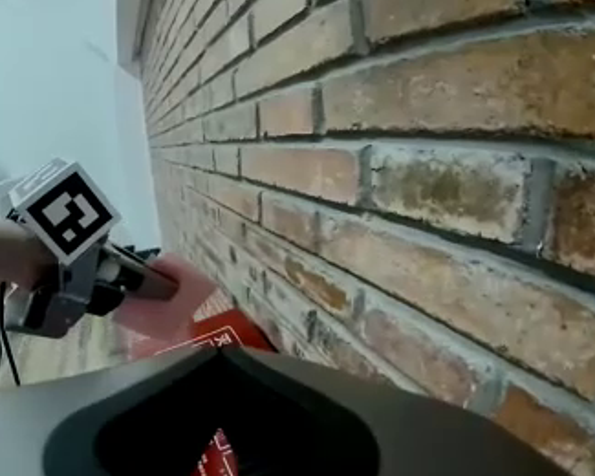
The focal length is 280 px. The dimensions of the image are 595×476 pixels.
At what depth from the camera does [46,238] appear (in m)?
0.16

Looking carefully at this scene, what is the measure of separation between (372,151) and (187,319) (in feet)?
0.94

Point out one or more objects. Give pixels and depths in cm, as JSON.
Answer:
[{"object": "cloth", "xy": [171, 295], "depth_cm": 30.3}]

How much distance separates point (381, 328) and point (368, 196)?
0.11 metres

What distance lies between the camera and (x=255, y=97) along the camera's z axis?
12.99 inches

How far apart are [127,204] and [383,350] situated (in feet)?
6.45

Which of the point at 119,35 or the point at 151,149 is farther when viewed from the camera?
the point at 151,149

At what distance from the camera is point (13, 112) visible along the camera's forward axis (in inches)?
43.75

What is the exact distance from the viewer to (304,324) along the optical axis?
339 millimetres

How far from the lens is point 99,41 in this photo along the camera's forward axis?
129.9 cm

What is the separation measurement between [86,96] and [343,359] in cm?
209.8

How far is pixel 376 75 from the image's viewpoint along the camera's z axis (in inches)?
7.20

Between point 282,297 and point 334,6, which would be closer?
point 334,6

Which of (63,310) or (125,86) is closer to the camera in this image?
(63,310)

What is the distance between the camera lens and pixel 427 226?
0.18 m

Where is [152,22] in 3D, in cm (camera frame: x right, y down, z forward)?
(-54.4, -88.6, 83.0)

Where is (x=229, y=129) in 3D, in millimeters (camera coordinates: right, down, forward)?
(-104, -176, 416)

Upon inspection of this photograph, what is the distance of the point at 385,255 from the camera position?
0.22m
